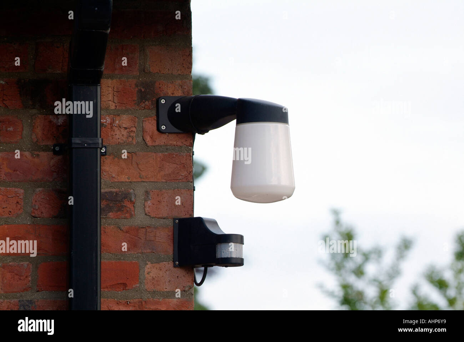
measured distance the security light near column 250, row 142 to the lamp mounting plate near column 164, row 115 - 0.22 m
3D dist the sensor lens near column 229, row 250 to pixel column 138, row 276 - 0.20 m
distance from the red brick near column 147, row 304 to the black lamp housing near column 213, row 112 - 0.42 m
